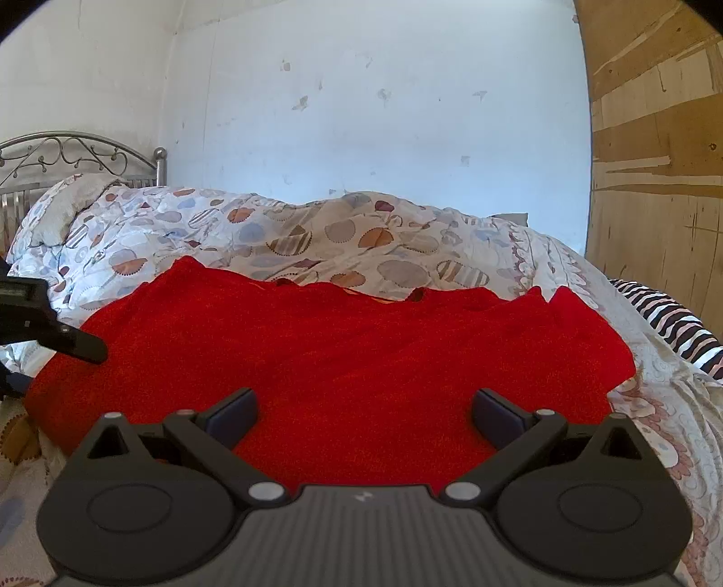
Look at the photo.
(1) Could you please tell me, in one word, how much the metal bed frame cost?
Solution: Unknown
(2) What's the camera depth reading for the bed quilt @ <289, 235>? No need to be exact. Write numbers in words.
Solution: sixty-two centimetres
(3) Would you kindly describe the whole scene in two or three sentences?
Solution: A crumpled red cloth lies on a bed with patterned bedding, in front of a dark gripper at the bottom of the view. A curly metal headboard stands at the left against a pale wall, and a brown wooden-looking panel rises at the right. Part of a black-and-white striped item is also visible at the right edge.
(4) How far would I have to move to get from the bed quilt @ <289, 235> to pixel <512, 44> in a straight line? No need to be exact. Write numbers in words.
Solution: one hundred forty-eight centimetres
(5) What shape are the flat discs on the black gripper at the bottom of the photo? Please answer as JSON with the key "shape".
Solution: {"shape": "round"}
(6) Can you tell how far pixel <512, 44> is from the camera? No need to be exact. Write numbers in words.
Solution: one hundred nine centimetres
